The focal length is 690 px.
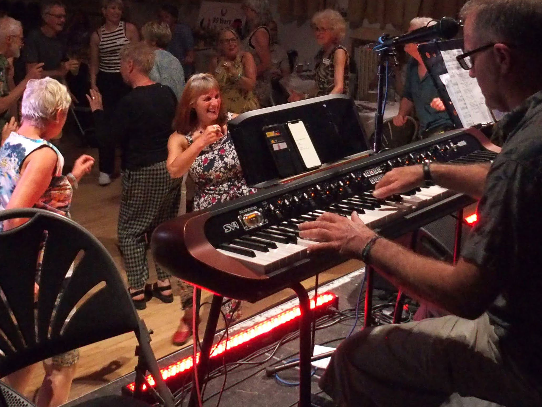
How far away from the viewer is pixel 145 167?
3.91 meters

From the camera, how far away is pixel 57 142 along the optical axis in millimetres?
7839

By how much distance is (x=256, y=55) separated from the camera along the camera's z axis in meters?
6.33

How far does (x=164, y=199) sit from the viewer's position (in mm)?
4029

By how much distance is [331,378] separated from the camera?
1947 mm

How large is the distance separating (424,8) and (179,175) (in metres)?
4.45

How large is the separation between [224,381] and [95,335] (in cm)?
78

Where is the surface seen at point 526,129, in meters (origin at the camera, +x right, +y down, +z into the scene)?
(0.55, -0.16, 1.49)

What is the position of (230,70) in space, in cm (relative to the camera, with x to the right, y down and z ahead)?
(-29, -97, 506)

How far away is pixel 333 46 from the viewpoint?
532 centimetres

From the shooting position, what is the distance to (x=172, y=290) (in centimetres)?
423

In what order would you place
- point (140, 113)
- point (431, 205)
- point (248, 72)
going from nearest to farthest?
point (431, 205) < point (140, 113) < point (248, 72)

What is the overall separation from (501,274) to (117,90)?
551 cm

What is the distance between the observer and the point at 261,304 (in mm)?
4043

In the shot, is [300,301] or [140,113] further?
[140,113]

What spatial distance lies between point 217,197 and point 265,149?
1086 mm

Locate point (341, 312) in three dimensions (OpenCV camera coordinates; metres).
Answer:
(0.36, 0.55, 3.51)

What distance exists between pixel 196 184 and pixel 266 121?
121cm

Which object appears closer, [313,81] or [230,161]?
[230,161]

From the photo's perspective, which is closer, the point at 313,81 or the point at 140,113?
the point at 140,113

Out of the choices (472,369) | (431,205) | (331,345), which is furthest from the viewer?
(331,345)

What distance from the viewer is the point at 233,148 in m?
3.37

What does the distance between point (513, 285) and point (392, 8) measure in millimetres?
6225
